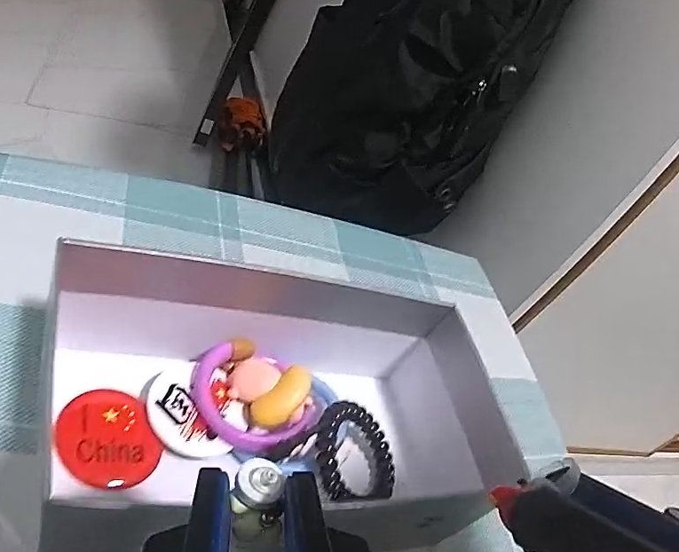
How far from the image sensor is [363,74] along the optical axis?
1.672 feet

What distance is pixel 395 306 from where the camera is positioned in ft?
0.817

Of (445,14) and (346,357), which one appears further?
(445,14)

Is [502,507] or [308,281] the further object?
[308,281]

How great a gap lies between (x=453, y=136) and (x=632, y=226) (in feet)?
0.612

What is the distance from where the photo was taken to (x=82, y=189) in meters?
0.282

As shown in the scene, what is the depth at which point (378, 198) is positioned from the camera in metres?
0.551

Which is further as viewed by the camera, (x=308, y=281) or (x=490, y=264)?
(x=490, y=264)

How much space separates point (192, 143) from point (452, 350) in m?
1.028

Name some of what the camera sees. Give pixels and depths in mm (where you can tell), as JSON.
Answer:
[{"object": "small figure charm", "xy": [257, 492], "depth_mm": 114}, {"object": "black bead bracelet", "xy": [356, 453]}, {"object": "white badge", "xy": [177, 411], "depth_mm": 201}, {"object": "silver box", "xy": [254, 282], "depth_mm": 213}, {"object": "black backpack", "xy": [432, 43], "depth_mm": 454}, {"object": "red China badge", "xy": [108, 442], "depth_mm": 183}]

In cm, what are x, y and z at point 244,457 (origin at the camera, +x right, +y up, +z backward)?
(-3.7, -7.2, -20.8)

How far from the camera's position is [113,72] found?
1.230 metres

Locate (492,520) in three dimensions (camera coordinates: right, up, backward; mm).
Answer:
(85, -124, -260)

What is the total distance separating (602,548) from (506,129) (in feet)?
1.667

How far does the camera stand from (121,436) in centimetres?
18.7

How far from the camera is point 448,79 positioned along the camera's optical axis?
47.0 centimetres

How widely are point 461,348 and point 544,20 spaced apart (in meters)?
0.358

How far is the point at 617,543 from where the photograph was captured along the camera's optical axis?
11.5cm
